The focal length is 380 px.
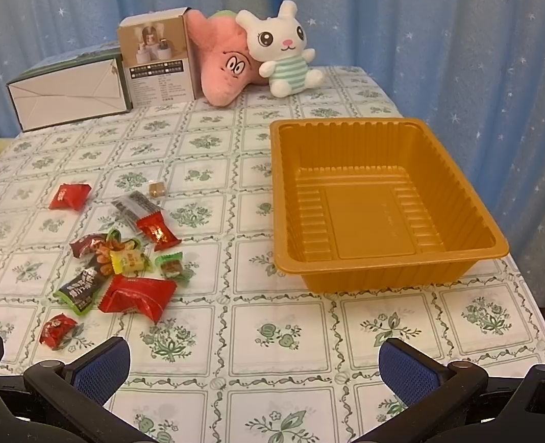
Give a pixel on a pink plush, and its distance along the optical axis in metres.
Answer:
(223, 68), 0.689 metres

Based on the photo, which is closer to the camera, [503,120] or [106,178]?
[106,178]

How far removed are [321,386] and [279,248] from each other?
118 millimetres

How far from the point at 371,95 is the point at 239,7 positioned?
1.241 feet

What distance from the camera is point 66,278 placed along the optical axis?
38.4 cm

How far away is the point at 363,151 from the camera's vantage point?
51.0 cm

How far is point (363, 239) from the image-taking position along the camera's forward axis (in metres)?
0.411

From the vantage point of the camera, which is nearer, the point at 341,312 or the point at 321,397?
the point at 321,397

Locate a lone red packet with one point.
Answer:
(70, 195)

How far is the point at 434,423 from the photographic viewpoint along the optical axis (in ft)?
0.204

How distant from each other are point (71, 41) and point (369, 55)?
858 millimetres

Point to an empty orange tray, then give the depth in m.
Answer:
(378, 203), 0.459 m

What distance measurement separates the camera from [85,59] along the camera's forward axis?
0.655 metres

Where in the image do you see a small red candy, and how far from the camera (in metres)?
(55, 330), 0.315 metres

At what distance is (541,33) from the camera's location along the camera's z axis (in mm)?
713

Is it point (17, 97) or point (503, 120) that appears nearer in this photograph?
point (17, 97)

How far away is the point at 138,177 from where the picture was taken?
0.530 m

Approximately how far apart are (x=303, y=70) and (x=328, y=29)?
0.216 m

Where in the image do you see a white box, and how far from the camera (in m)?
(70,96), 0.680 m

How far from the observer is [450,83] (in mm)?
876

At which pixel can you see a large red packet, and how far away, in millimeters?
(137,295), 327 millimeters

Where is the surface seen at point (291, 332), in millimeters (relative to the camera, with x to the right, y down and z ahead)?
(17, 97, 325)

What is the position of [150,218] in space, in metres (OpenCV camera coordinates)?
(-0.138, -0.005, 0.420)
